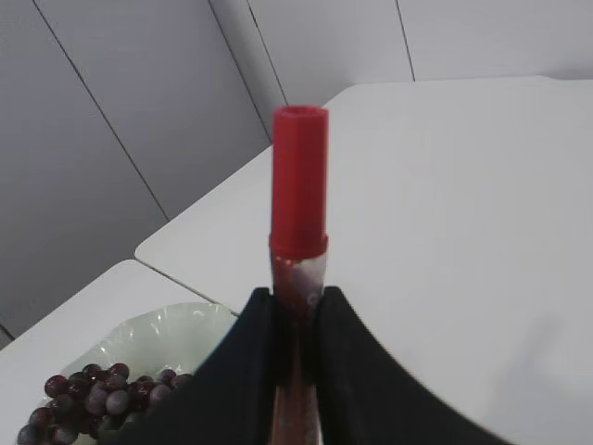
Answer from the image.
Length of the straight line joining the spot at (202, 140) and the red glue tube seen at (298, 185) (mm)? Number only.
1193
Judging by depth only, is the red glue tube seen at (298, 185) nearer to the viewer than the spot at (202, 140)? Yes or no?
Yes
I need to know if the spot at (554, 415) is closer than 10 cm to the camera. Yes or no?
No
